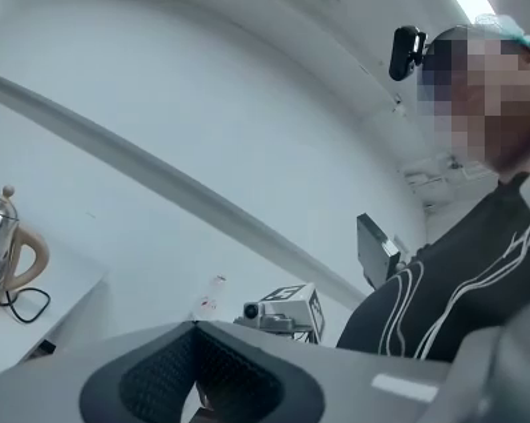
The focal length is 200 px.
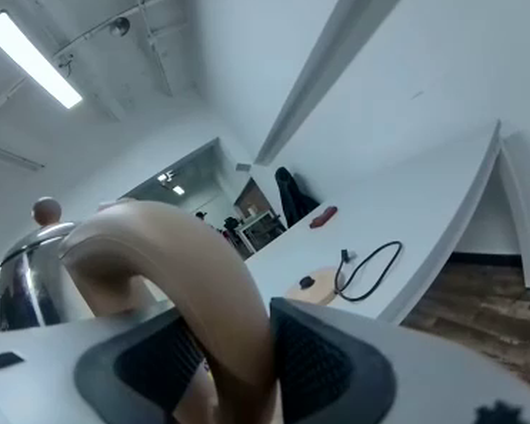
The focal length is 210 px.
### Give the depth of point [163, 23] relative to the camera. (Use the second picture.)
157.1 cm

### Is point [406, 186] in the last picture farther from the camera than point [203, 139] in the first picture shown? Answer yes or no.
no

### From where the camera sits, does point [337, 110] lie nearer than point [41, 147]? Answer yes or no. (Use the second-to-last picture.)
no

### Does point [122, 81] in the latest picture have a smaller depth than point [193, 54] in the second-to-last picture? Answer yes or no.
no

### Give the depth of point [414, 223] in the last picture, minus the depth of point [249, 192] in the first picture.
-81.8 cm

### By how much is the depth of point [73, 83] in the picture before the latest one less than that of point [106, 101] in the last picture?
129.8 cm

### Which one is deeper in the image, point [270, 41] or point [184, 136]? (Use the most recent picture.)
point [184, 136]

